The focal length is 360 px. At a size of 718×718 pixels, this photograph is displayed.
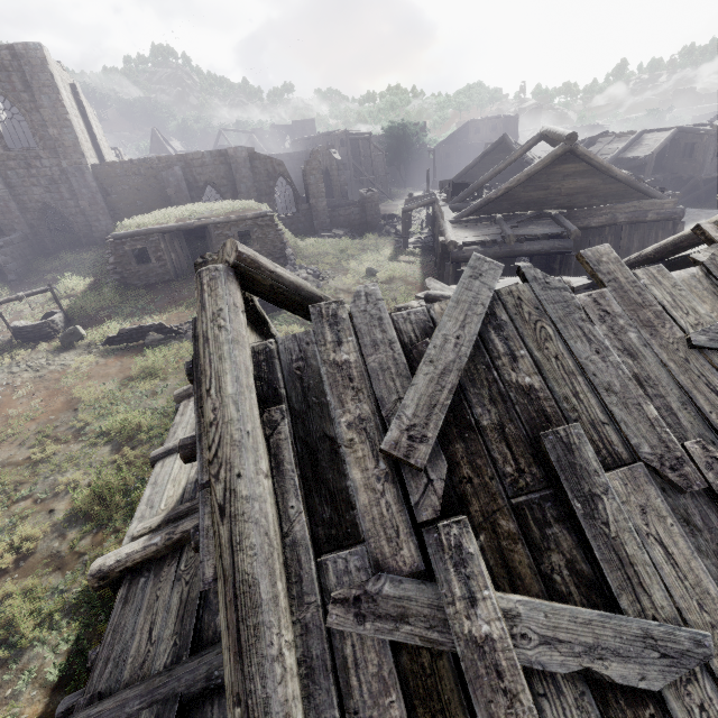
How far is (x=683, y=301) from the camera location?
12.4 feet

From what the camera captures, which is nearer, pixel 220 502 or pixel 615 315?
pixel 220 502

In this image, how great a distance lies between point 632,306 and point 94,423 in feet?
47.9

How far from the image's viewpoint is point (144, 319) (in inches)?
681

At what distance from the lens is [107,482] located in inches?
392

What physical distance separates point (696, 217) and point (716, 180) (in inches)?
331

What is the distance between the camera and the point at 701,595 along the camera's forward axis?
8.41 ft

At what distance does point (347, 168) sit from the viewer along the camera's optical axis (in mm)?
48719

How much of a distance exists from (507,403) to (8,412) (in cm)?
1658

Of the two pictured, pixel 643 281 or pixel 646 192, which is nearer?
pixel 643 281

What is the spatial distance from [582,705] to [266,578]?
2189 mm

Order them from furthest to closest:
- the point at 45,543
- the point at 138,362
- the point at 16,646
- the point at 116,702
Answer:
the point at 138,362 > the point at 45,543 > the point at 16,646 > the point at 116,702

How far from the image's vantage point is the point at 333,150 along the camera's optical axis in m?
35.8

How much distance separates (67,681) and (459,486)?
8.16m

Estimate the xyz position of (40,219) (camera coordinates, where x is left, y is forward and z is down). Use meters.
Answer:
(20.64, 23.30, -9.06)

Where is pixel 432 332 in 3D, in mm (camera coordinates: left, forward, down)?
(-740, 3617, -266)

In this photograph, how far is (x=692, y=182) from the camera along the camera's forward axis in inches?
1021

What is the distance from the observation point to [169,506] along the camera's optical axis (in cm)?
557

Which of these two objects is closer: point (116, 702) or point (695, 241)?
point (116, 702)

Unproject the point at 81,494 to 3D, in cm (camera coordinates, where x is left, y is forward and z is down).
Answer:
(729, 943, 355)

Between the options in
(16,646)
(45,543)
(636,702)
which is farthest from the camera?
(45,543)

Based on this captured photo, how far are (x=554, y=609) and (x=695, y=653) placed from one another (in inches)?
35.0

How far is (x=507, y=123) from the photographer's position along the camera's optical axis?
54688 mm
